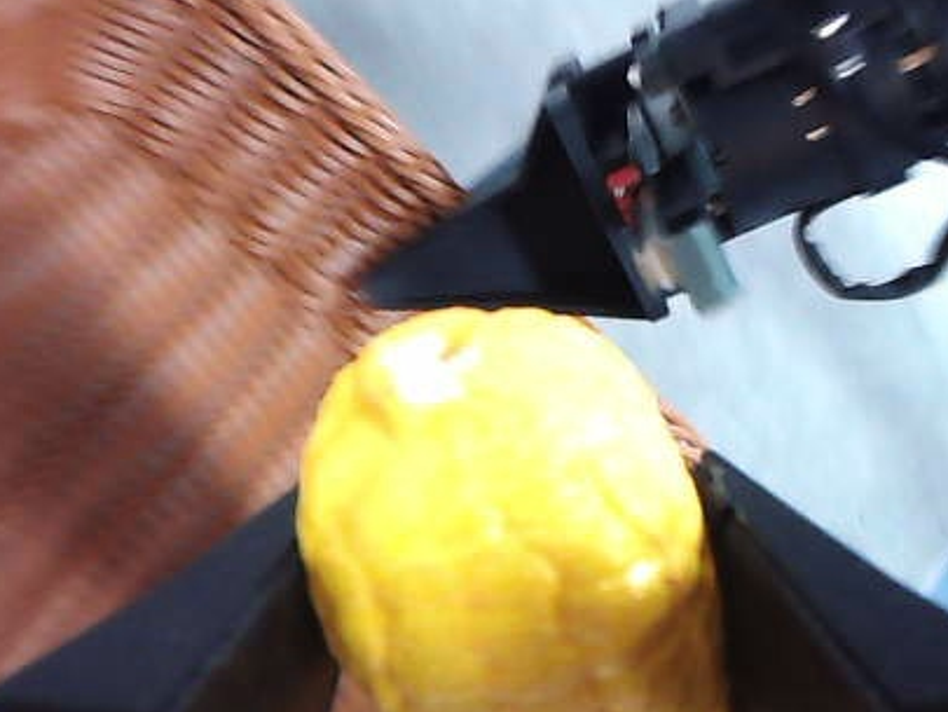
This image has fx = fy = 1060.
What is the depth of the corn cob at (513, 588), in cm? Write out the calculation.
Physical size ≈ 5.0 cm
Edge pixels: (323, 626), (709, 550)
Size in pixels = √((709 - 323)² + (626 - 550)²) = 393 px
Distance = focal length × physical size / size in pixels = 1060 × 5.0 / 393 = 13.5 cm
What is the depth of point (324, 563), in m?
0.130
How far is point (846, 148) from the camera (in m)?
0.288
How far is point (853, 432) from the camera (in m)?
0.572
